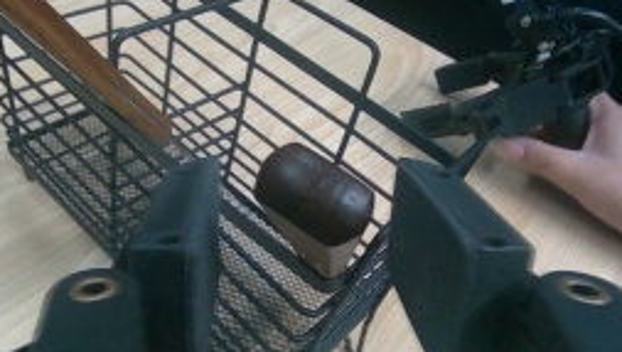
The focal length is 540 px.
i need the depth for the point at <20, 38>
Answer in a sentence. Answer: The depth of the point at <20, 38> is 200 mm.
i need the depth for the longer handle at <33, 6>
Answer in a sentence. Answer: The depth of the longer handle at <33, 6> is 124 mm.
i need the depth for the point at <323, 279>
Answer in a sentence. Answer: The depth of the point at <323, 279> is 147 mm.
